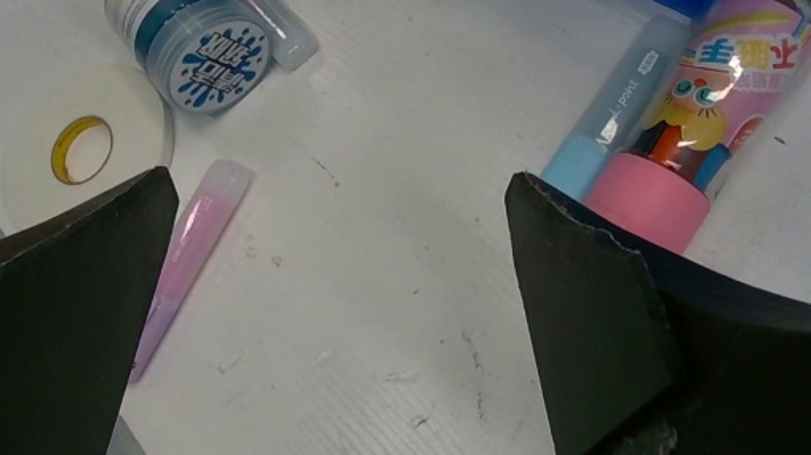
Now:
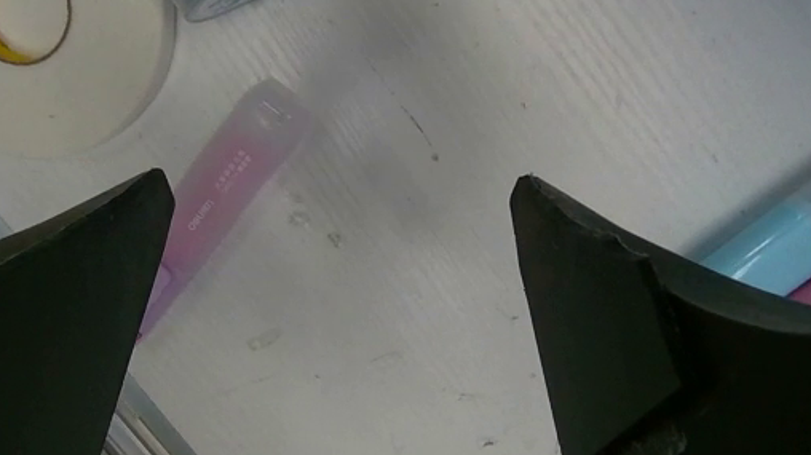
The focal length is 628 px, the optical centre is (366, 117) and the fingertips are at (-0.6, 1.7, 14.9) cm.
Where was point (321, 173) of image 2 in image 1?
[264, 213]
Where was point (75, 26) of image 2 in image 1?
[113, 153]
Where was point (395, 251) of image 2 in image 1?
[320, 261]
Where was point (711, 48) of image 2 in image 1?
[492, 73]
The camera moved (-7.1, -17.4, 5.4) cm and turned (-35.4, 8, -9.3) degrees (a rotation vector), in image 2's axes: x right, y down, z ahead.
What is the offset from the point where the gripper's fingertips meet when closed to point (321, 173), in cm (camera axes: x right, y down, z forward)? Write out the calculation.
Match in image 1: (264, 213)
Lens distortion: small
With the camera's turn undone = (264, 213) rotated by (35.4, -8, 9.3) degrees = (170, -233)
Disparity in y = -233 − 173 = -406 px
Pixels from centre = -233 − 117 = -350 px
Depth = (focal length × move down − pixels from centre × move ahead) / disparity = (628 × (-17.4) − (-350) × 5.4) / (-406) = (-10927.2 − (-1890)) / (-406) = -9037.2 / (-406) = 22.3 cm
Right of the camera = (x − centre x) × depth / focal length = (321 − 366) × 22.3 / 628 = -1.6 cm
Down from the camera = (y − centre y) × depth / focal length = (173 − 117) × 22.3 / 628 = 2.0 cm
Offset = (right, down, depth) − fingertips = (-1.6, 2.0, 22.3) − (-0.6, 1.7, 14.9) = (-1.0, 0.3, 7.4) cm
Would closing now pinch that exact spot? no
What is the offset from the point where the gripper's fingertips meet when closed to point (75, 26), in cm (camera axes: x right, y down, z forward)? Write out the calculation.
Match in image 1: (113, 153)
Lens distortion: small
With the camera's turn undone = (113, 153) rotated by (35.4, -8, 9.3) degrees = (-32, -361)
Disparity in y = -361 − 26 = -387 px
Pixels from centre = -361 − 117 = -478 px
Depth = (focal length × move down − pixels from centre × move ahead) / disparity = (628 × (-17.4) − (-478) × 5.4) / (-387) = (-10927.2 − (-2581.2)) / (-387) = -8346 / (-387) = 21.6 cm
Right of the camera = (x − centre x) × depth / focal length = (75 − 366) × 21.6 / 628 = -10.0 cm
Down from the camera = (y − centre y) × depth / focal length = (26 − 117) × 21.6 / 628 = -3.1 cm
Offset = (right, down, depth) − fingertips = (-10.0, -3.1, 21.6) − (-0.6, 1.7, 14.9) = (-9.4, -4.8, 6.7) cm
Would closing now pinch that exact spot? no
